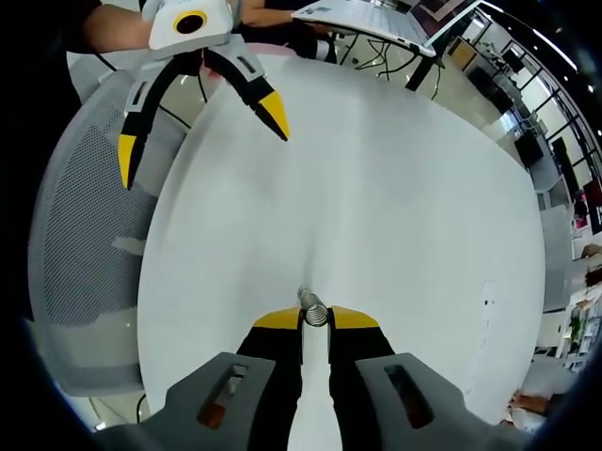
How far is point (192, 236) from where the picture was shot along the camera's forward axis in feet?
0.708

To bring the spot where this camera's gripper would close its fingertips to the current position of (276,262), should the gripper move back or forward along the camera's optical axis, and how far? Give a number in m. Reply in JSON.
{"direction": "forward", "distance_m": 0.098}

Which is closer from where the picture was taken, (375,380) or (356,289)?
(375,380)

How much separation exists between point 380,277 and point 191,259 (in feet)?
0.774

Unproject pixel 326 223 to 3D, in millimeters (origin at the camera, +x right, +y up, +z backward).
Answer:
(21, -1, -246)

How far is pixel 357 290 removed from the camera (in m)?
0.227

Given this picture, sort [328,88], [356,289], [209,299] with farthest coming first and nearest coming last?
[328,88] > [356,289] > [209,299]

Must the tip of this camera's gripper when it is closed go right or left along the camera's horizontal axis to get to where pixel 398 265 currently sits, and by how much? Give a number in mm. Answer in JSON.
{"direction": "right", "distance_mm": 115}

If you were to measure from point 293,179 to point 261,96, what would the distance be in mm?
121

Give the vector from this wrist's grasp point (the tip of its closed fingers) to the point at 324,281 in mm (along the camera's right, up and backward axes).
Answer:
(14, -8, -100)

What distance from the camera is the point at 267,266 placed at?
0.221 meters

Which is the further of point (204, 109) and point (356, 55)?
point (356, 55)

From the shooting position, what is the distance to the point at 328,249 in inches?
9.32

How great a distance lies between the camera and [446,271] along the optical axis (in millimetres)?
253

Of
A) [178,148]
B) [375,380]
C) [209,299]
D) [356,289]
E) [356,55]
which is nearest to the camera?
[375,380]

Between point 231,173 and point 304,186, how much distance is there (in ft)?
0.324

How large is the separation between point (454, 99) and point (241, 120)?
9.916 feet

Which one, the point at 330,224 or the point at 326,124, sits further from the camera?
the point at 326,124

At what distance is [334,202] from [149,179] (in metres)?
0.277

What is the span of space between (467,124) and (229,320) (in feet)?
2.346

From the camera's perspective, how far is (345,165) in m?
0.274

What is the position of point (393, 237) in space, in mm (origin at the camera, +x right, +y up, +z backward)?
(114, -21, -254)

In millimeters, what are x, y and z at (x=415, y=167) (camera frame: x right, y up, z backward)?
(180, 92, -297)

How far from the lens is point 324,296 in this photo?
0.220m

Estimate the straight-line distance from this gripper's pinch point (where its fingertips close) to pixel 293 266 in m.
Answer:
0.103

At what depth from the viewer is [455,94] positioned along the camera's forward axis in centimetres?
187.8

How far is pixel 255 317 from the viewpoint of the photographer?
0.663 ft
